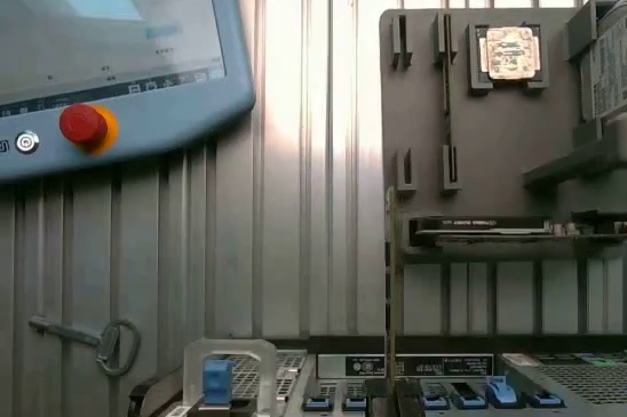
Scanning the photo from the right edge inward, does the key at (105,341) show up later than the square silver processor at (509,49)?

Yes.

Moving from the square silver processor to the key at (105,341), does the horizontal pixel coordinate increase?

No.

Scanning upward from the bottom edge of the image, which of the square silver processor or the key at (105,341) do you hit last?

The square silver processor.

